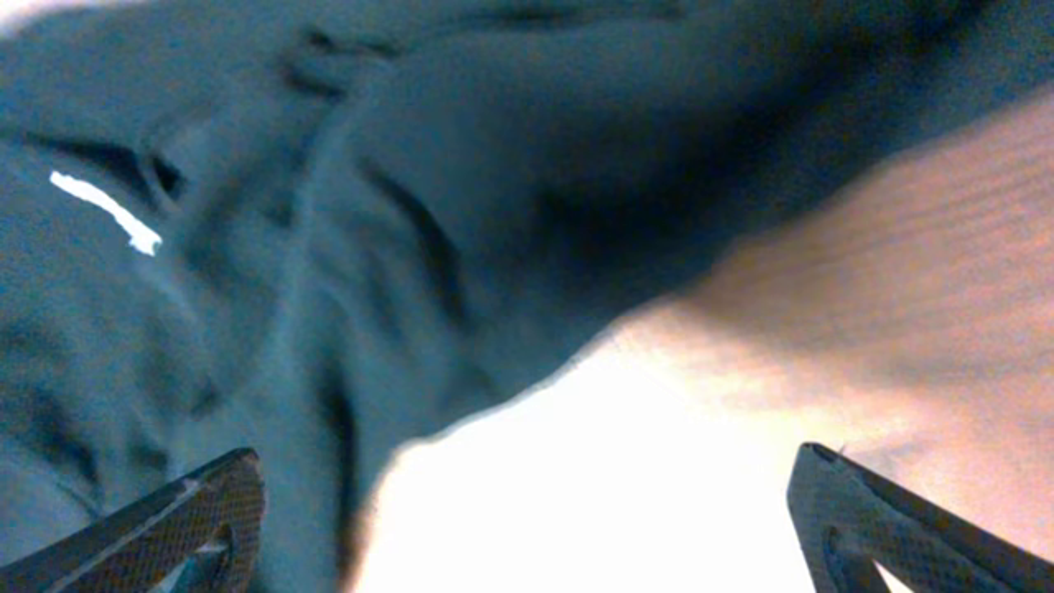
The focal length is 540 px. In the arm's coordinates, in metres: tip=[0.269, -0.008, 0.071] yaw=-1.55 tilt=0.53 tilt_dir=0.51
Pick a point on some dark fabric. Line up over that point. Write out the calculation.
Dark fabric: pixel (430, 178)
Where the gripper would land: (590, 408)
Offset right in the image ≈ -0.056 m
Offset up in the image ≈ 0.079 m
Image right, in the arm's axes = (cos(yaw), sin(yaw)) = (cos(-1.55), sin(-1.55)) = (0.021, -1.000)
Image up, in the arm's axes = (-sin(yaw), cos(yaw)) = (1.000, 0.021)
Move = offset right × image right + offset up × image up = -0.056 × (0.021, -1.000) + 0.079 × (1.000, 0.021) = (0.078, 0.058) m
Goal = tip + move = (0.269, -0.008) + (0.078, 0.058) = (0.347, 0.050) m
Distance to move = √(0.078² + 0.058²) = 0.097 m
Lined up already (within 0.02 m)? 0.097 ≥ 0.02, so no
